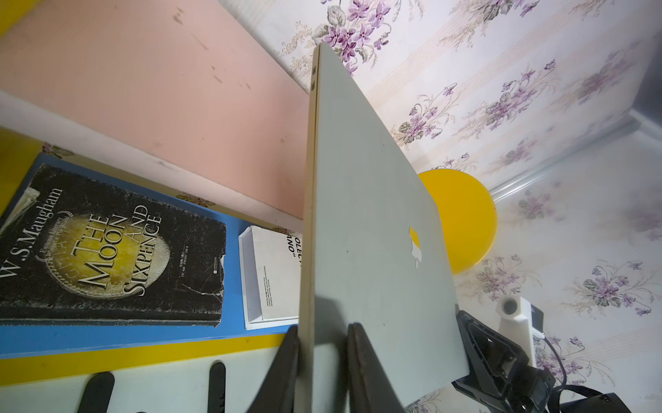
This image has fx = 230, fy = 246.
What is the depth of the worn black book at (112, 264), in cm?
25.8
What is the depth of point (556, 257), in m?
0.633
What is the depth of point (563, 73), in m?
0.454
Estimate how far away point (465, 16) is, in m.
0.329
